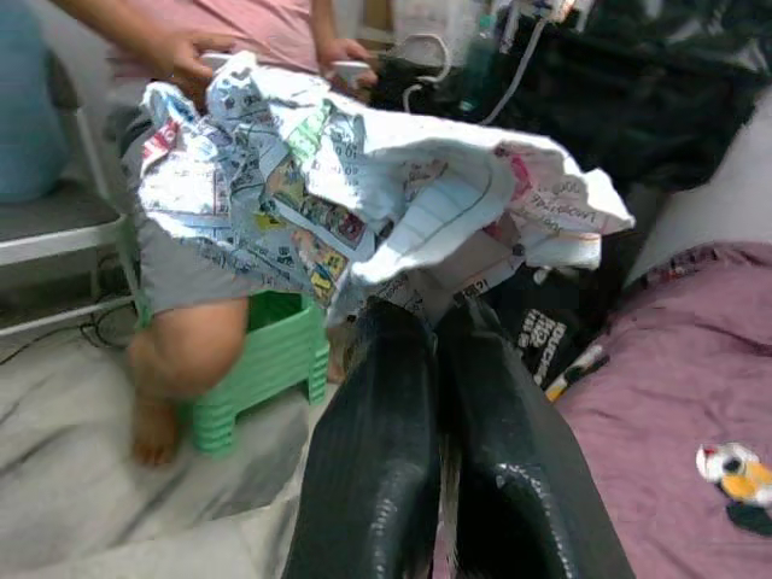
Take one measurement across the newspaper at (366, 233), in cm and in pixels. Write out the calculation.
Physical span ≈ 3.7 cm
Edge pixels: (344, 314), (401, 113)
Apparent span = sqrt((401 - 344)^2 + (314 - 113)^2) = 209 px
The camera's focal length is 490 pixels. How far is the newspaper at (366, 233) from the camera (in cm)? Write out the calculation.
Depth = focal length * physical span / apparent span = 490 * 3.7 / 209 = 8.7 cm
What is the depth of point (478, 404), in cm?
6.5
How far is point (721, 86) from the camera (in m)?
0.83
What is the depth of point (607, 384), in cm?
65.2
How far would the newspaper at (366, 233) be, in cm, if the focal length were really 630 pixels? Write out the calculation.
Depth = focal length * physical span / apparent span = 630 * 3.7 / 209 = 11.2 cm
